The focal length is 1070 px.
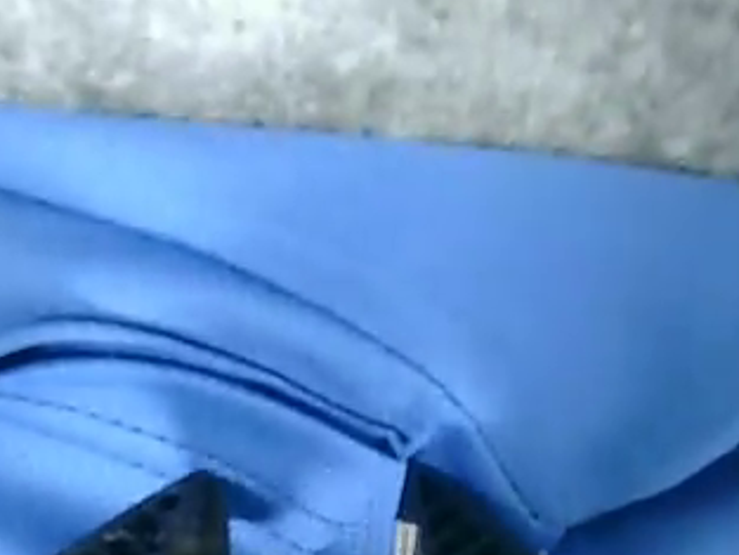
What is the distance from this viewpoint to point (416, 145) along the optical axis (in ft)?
0.351

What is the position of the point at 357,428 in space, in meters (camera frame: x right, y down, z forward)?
(-0.001, 0.018, 0.124)

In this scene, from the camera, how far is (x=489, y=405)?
124 millimetres

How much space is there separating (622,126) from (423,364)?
0.108 ft

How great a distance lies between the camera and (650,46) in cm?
10.4

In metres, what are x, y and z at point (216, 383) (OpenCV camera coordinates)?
(-0.017, 0.012, 0.118)

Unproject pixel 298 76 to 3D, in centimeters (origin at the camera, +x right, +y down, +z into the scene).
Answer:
(-0.7, -1.9, 10.3)

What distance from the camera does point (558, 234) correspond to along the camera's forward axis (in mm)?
113

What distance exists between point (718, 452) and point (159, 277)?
0.219 ft

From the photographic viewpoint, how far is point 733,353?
11.9 cm

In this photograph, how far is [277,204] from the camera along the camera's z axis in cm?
10.9

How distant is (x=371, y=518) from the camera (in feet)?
0.423

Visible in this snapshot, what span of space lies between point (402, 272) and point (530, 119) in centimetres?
2.0

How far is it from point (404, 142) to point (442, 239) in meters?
0.012

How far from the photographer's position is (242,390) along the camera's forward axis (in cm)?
11.9

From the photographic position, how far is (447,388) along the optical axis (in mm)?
122

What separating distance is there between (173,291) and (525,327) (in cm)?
3.9
